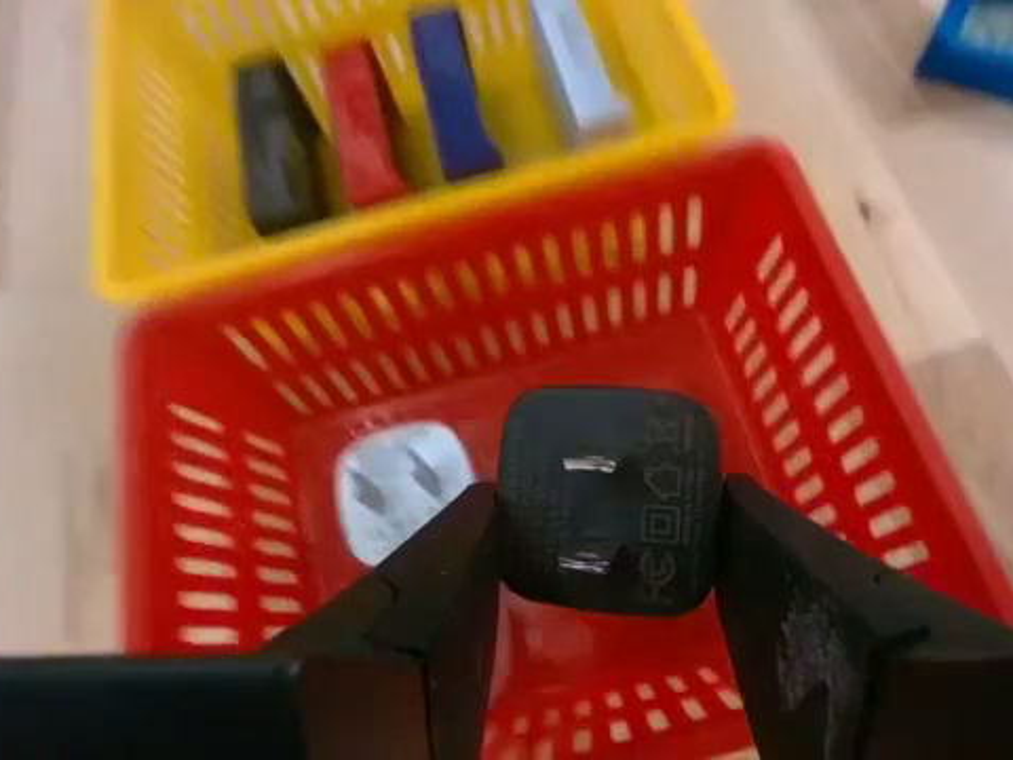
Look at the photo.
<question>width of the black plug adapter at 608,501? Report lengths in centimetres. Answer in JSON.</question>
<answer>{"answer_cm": 3.1}</answer>
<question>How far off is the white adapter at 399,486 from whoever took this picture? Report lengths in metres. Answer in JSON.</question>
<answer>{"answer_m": 0.150}</answer>
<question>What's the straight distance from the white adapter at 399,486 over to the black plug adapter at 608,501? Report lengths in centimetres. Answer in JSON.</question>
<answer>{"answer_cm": 6.9}</answer>
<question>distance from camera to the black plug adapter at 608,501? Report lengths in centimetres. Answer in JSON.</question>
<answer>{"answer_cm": 9.5}</answer>
